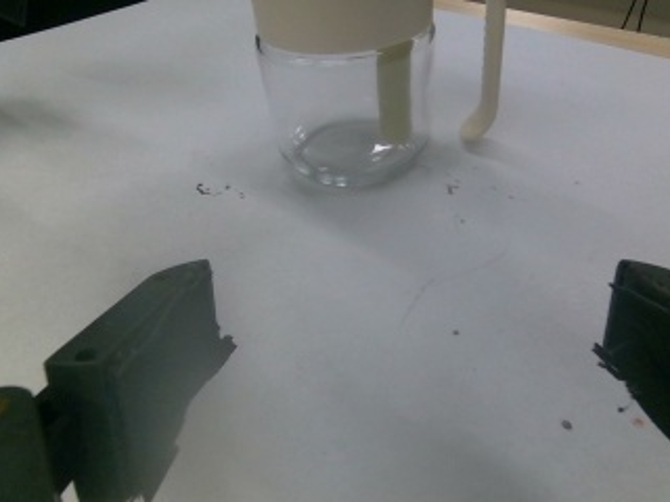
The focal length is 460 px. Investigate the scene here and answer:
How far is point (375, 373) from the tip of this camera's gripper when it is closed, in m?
0.06

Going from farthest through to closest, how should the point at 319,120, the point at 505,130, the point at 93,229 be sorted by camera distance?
the point at 505,130, the point at 93,229, the point at 319,120

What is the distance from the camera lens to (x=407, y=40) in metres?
0.19

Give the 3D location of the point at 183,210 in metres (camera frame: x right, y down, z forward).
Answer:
(-0.076, -0.021, 0.236)

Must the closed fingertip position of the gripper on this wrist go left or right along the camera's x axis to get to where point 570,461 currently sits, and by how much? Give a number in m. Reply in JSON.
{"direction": "right", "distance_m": 0.052}

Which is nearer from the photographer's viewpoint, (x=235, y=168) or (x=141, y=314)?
(x=141, y=314)

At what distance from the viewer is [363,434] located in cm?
14.2

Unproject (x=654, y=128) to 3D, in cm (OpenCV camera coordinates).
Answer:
(18.1, -7.0, 24.4)

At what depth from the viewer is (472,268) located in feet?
0.61

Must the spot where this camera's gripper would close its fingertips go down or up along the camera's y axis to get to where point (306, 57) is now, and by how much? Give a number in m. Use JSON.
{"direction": "up", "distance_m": 0.086}

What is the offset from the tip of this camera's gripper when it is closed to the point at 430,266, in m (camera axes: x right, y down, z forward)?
(0.023, 0.000, 0.077)

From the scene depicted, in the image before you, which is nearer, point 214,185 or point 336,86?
point 336,86

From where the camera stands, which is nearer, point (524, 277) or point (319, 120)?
point (524, 277)

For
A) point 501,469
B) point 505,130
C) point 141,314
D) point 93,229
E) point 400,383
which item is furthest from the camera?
point 505,130

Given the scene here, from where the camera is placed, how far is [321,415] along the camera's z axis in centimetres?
14.8

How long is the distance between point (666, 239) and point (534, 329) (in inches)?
3.13

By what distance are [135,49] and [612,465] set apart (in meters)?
0.45

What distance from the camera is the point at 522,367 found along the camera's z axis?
0.15 meters

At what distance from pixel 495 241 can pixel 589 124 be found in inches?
4.68

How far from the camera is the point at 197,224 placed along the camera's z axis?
227 millimetres

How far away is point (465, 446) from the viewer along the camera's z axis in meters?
0.14

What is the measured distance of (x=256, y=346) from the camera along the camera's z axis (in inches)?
6.72

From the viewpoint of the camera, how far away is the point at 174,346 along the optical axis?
0.225 feet

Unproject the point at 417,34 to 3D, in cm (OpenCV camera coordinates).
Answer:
(3.5, -9.1, 18.9)

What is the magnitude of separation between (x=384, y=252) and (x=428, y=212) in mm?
33

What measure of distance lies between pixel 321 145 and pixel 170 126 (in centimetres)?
13.1

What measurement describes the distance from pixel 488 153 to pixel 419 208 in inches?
2.34
